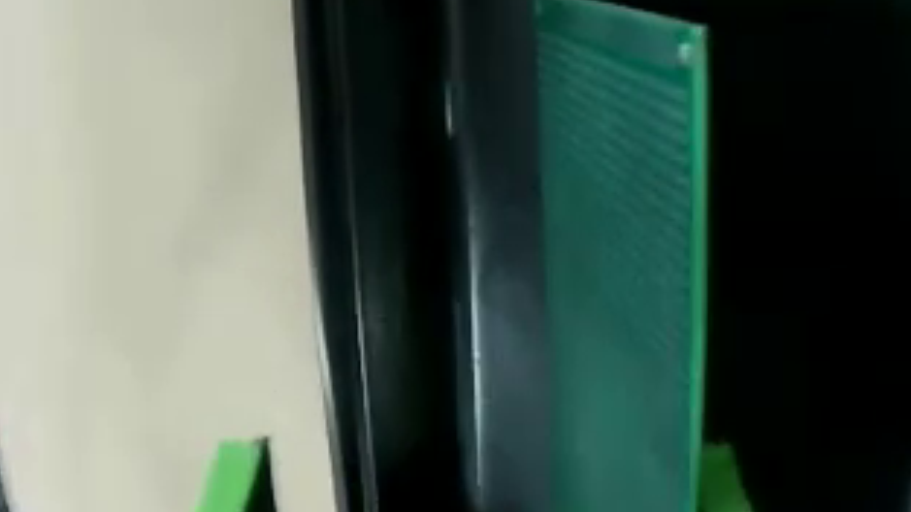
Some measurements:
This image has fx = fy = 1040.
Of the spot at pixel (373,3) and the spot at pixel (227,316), the spot at pixel (227,316) is lower.
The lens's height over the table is 0.147 meters.
